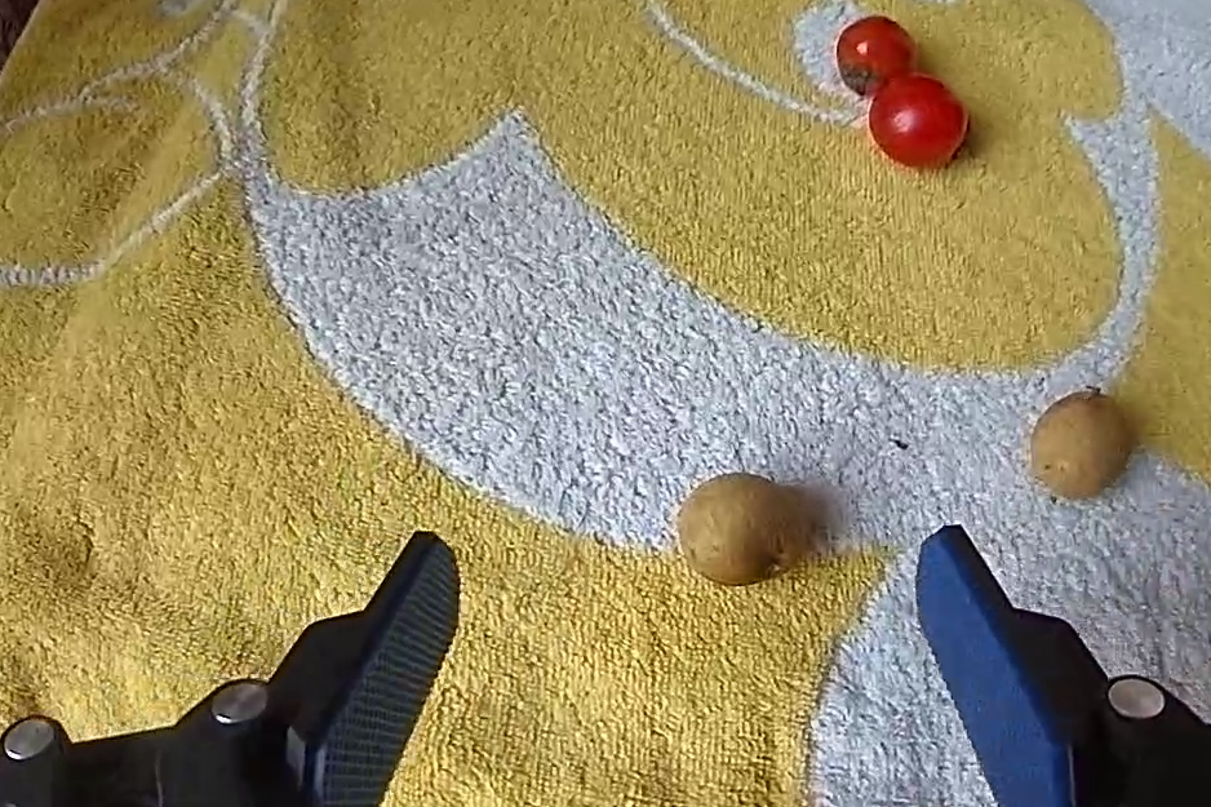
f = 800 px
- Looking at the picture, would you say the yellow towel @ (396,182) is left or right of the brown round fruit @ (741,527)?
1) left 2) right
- 1
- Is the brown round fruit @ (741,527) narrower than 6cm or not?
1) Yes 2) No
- 1
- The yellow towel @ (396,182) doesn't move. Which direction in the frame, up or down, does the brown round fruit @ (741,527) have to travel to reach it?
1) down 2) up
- 2
